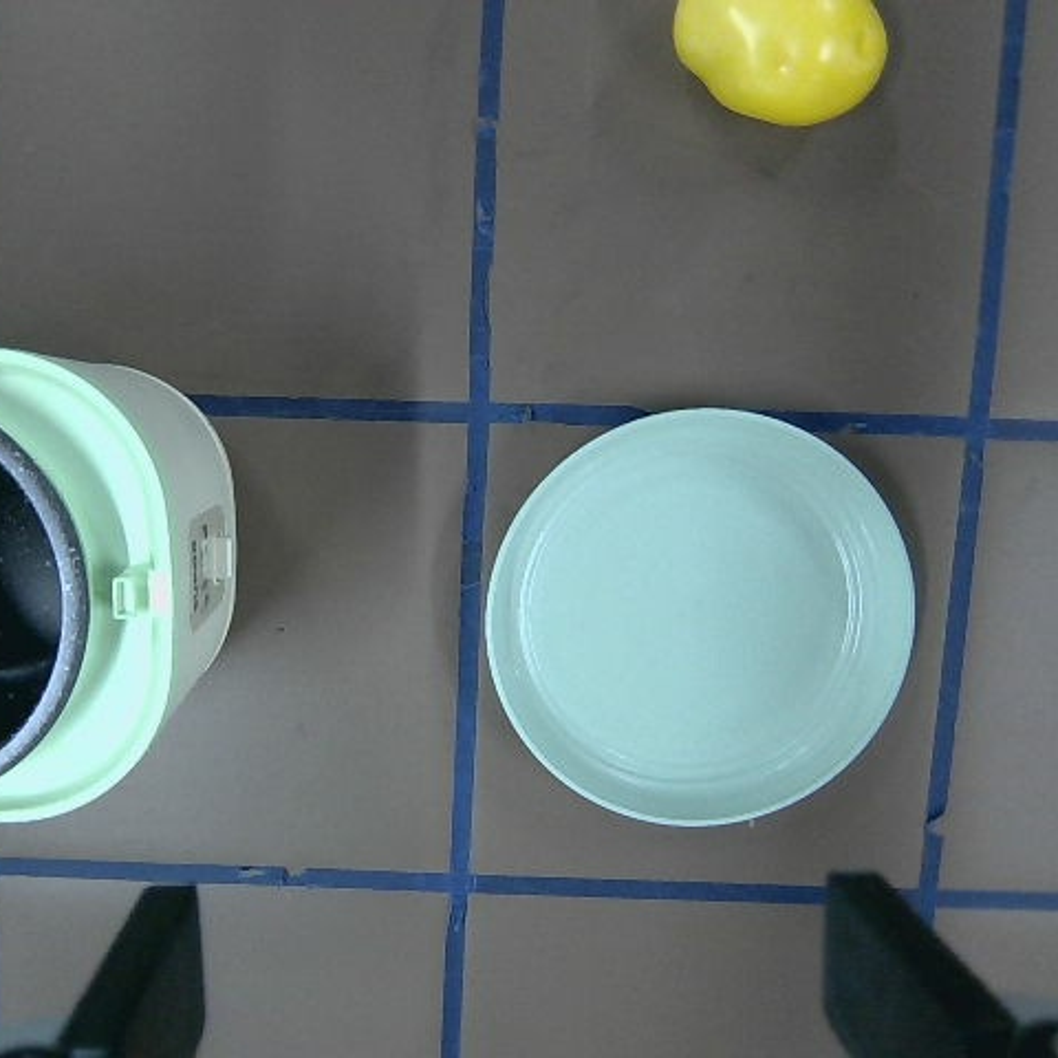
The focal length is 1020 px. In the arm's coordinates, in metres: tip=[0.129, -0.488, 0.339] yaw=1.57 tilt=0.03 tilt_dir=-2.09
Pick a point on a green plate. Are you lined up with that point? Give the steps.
Green plate: pixel (702, 611)
Where the gripper would land: (477, 594)
Offset right in the image ≈ 0.109 m
Offset up in the image ≈ -0.009 m
Image right, in the arm's axes = (cos(yaw), sin(yaw)) = (cos(1.57), sin(1.57)) = (0.001, 1.000)
Image up, in the arm's axes = (-sin(yaw), cos(yaw)) = (-1.000, 0.001)
Move = offset right · image right + offset up · image up = 0.109 · (0.001, 1.000) + (-0.009) · (-1.000, 0.001) = (0.009, 0.109) m
Goal = tip + move = (0.129, -0.488) + (0.009, 0.109) = (0.138, -0.379) m
Distance to move = √(0.009² + 0.109²) = 0.109 m
Lined up (within 0.02 m)? 0.109 ≥ 0.02, so no
